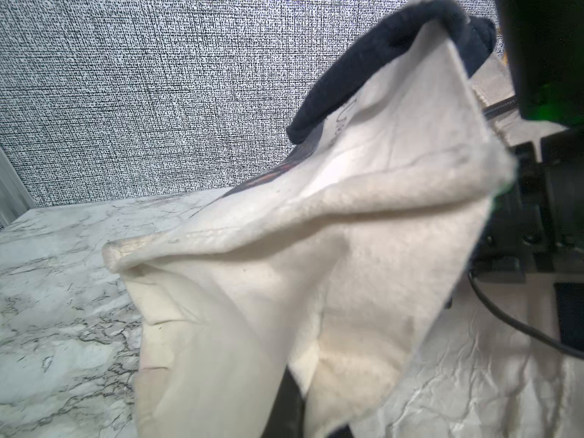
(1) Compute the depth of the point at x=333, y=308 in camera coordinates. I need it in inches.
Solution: It's roughly 2.9 inches from the lens.
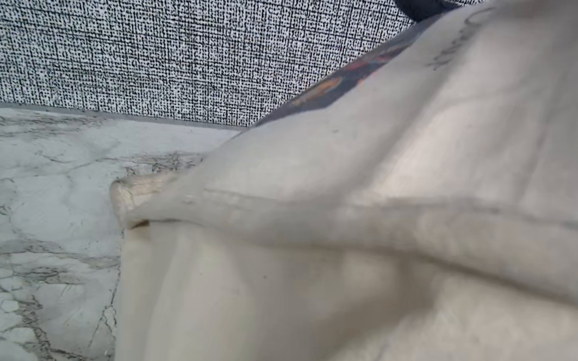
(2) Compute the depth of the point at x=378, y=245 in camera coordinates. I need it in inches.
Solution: It's roughly 3.0 inches from the lens.
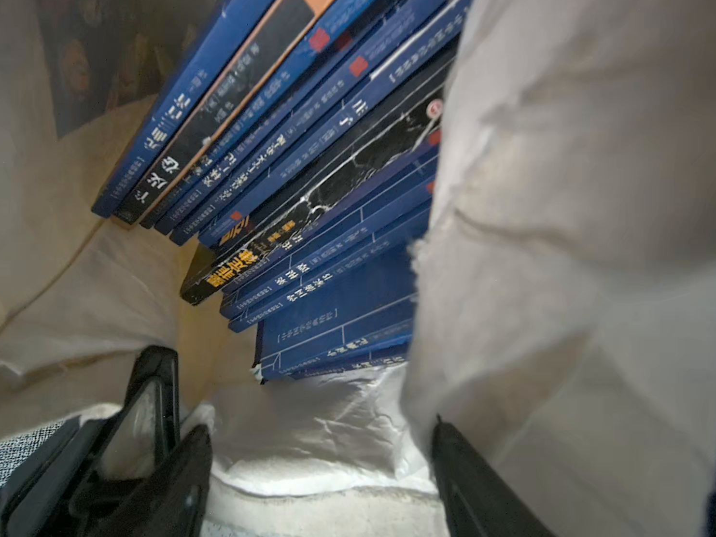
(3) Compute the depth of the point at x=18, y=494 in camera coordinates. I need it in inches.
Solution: It's roughly 4.6 inches from the lens.
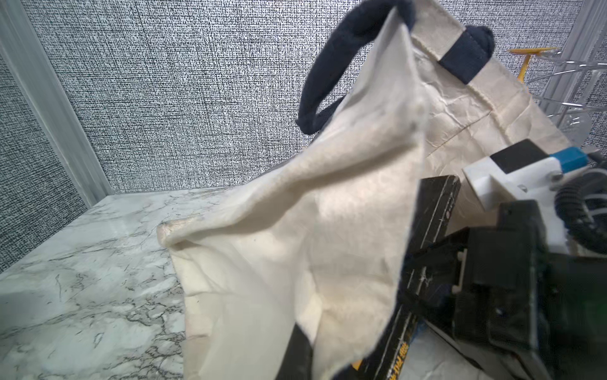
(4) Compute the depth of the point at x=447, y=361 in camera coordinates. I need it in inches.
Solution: It's roughly 7.8 inches from the lens.
